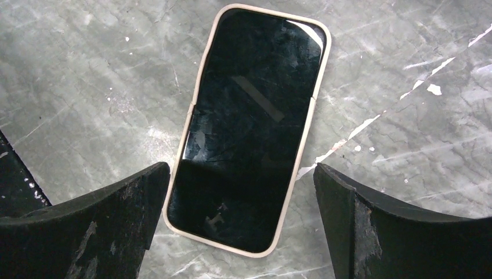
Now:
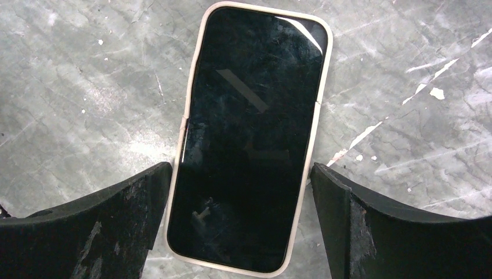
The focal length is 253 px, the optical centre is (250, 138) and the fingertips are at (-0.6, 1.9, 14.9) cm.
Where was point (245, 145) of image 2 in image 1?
[244, 133]
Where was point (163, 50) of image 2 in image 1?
[180, 46]
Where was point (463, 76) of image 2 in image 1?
[460, 73]
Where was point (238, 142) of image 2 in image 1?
[238, 129]
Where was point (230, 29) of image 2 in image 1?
[238, 29]
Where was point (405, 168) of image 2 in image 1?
[402, 160]
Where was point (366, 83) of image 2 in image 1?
[365, 79]
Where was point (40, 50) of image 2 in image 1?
[76, 46]
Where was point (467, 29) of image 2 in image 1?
[464, 29]
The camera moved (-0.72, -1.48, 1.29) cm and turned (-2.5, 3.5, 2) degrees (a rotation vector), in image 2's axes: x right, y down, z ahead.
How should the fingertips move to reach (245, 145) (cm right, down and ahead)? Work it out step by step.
In image 1: (244, 133)
Lens distortion: small
Without the rotation = (244, 133) rotated by (2.5, -3.5, -2) degrees = (228, 122)
Shift in y = 122 - 145 = -23 px
Pixels from centre = 122 - 138 = -16 px
Depth = (focal length * move down - pixels from centre * move ahead) / shift = (253 * (-1.48) - (-16) * 1.29) / (-23) = (-374.44 - (-20.64)) / (-23) = -353.8 / (-23) = 15.4 cm
Right of the camera = (x - centre x) * depth / focal length = (245 - 250) * 15.4 / 253 = -0.3 cm
Down from the camera = (y - centre y) * depth / focal length = (145 - 138) * 15.4 / 253 = 0.4 cm
From the fingertips = (right, down, depth) - fingertips = (-0.3, 0.4, 15.4) - (-0.6, 1.9, 14.9) = (0.3, -1.5, 0.5) cm
Would the fingertips close on that exact spot? maybe
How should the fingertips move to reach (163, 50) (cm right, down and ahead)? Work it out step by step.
In image 1: (180, 46)
Lens distortion: small
Without the rotation = (180, 46) rotated by (2.5, -3.5, -2) degrees = (158, 34)
Shift in y = 34 - 50 = -16 px
Pixels from centre = 34 - 138 = -104 px
Depth = (focal length * move down - pixels from centre * move ahead) / shift = (253 * (-1.48) - (-104) * 1.29) / (-16) = (-374.44 - (-134.16)) / (-16) = -240.28 / (-16) = 15.0 cm
Right of the camera = (x - centre x) * depth / focal length = (163 - 250) * 15.0 / 253 = -5.2 cm
Down from the camera = (y - centre y) * depth / focal length = (50 - 138) * 15.0 / 253 = -5.2 cm
From the fingertips = (right, down, depth) - fingertips = (-5.2, -5.2, 15.0) - (-0.6, 1.9, 14.9) = (-4.6, -7.1, 0.1) cm
Would the fingertips close on that exact spot? no
